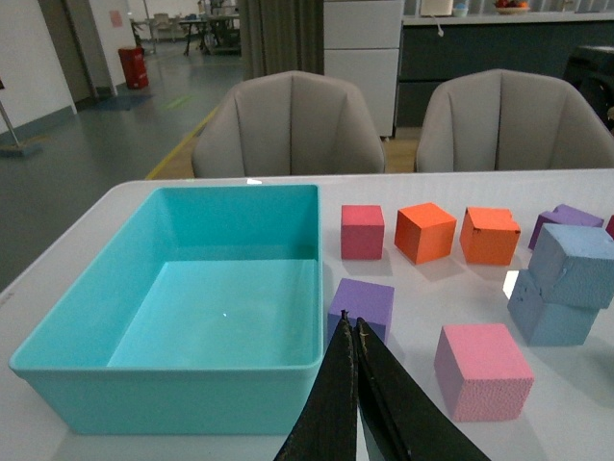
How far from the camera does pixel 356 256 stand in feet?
1.84

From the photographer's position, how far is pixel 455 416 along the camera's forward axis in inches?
13.28

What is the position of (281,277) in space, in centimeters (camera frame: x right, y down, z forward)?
(-3.5, 6.5, 53.2)

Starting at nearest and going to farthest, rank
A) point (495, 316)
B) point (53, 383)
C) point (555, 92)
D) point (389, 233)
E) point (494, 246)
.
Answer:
point (53, 383), point (495, 316), point (494, 246), point (389, 233), point (555, 92)

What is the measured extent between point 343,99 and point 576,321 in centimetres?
73.2

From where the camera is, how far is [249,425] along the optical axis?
325 millimetres

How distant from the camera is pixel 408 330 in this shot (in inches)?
17.41

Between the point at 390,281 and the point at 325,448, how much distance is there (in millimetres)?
473

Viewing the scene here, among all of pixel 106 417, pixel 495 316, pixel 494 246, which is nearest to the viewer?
pixel 106 417

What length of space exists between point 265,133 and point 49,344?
803 millimetres

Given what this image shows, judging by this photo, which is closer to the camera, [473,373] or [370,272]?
[473,373]

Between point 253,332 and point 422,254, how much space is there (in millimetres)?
255

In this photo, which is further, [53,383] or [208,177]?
[208,177]

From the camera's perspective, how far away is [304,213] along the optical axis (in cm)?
56.1

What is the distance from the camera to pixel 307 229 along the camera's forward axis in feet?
1.89

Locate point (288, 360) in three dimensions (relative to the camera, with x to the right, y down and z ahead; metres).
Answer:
(-0.020, 0.139, 0.409)

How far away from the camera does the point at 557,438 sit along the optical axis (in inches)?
12.97

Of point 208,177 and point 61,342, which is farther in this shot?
point 208,177

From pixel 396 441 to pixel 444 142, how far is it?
99.0cm

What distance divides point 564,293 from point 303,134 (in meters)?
0.77

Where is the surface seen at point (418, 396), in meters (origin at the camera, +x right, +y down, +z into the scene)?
(0.020, 0.031, 0.070)

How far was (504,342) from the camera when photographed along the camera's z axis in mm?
338

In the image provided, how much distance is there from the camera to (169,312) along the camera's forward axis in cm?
47.8
